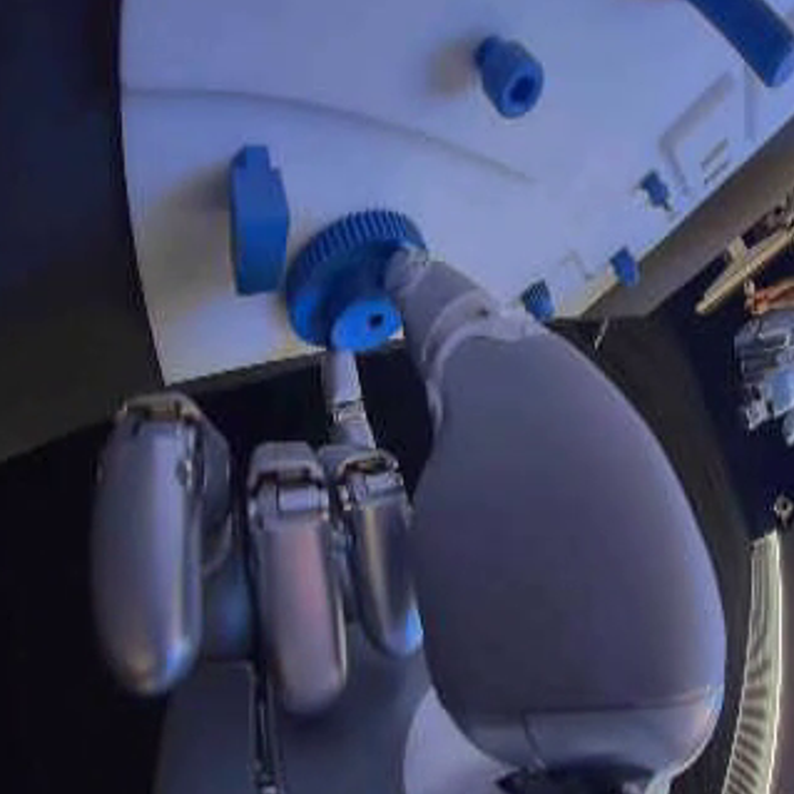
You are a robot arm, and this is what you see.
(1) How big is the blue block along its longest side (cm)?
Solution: 3.0 cm or so.
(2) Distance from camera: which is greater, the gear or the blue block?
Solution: That would be the gear.
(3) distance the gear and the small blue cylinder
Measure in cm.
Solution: 7.8 cm or so.
